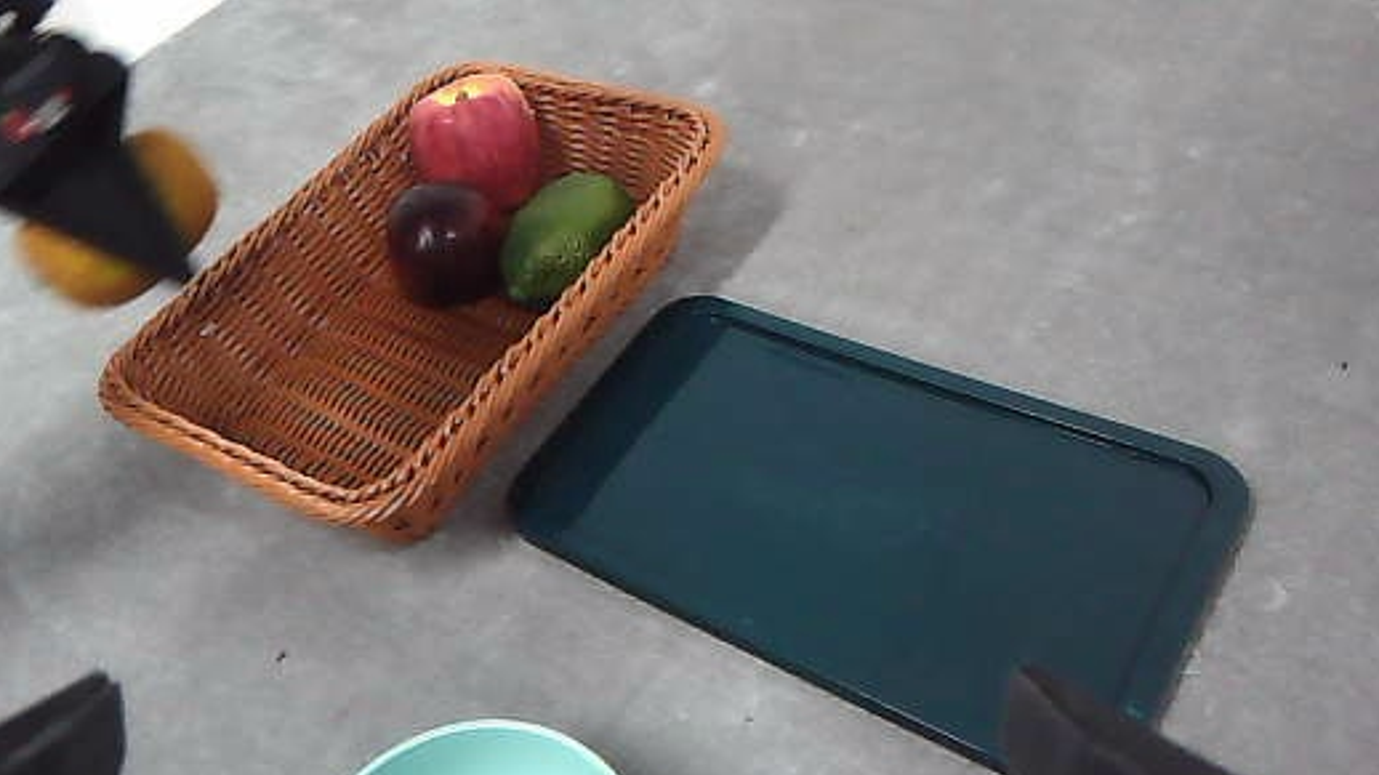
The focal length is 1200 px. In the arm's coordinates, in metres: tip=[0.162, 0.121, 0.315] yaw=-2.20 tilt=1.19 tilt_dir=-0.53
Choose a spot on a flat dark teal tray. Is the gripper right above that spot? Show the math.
Flat dark teal tray: at (882, 525)
Going straight down, the gripper lands: below the image
Offset right in the image: about 0.065 m
Offset up in the image: about 0.254 m
Image right, in the arm's axes = (cos(yaw), sin(yaw)) = (cos(-2.20), sin(-2.20)) = (-0.589, -0.808)
Image up, in the arm's axes = (-sin(yaw), cos(yaw)) = (0.808, -0.589)
Move = offset right * image right + offset up * image up = 0.065 * (-0.589, -0.808) + 0.254 * (0.808, -0.589) = (0.167, -0.202) m
Goal = tip + move = (0.162, 0.121) + (0.167, -0.202) = (0.329, -0.081) m
Length of the move = sqrt(0.167^2 + (-0.202)^2) = 0.262 m
Lined up (within 0.02 m)? 0.262 >= 0.02, so no
